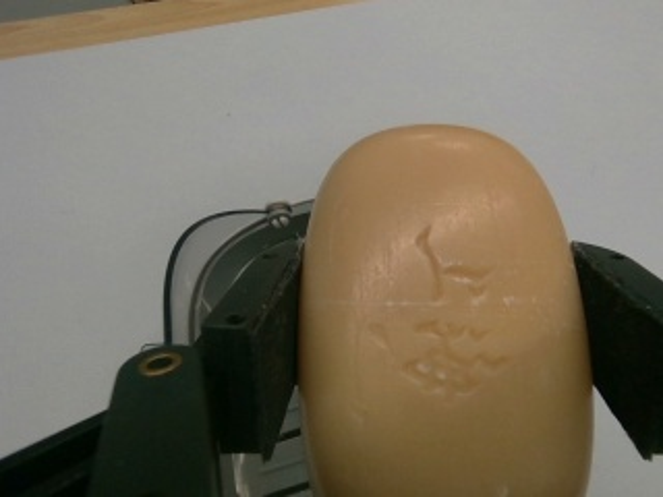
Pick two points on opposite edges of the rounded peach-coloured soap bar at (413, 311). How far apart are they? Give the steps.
True size ≈ 5.2 cm
Edge pixels: (301, 311), (581, 311)
Apparent size = 581 - 301 = 280 px
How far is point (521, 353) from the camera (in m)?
0.076
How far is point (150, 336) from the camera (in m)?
0.194
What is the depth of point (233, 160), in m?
0.247
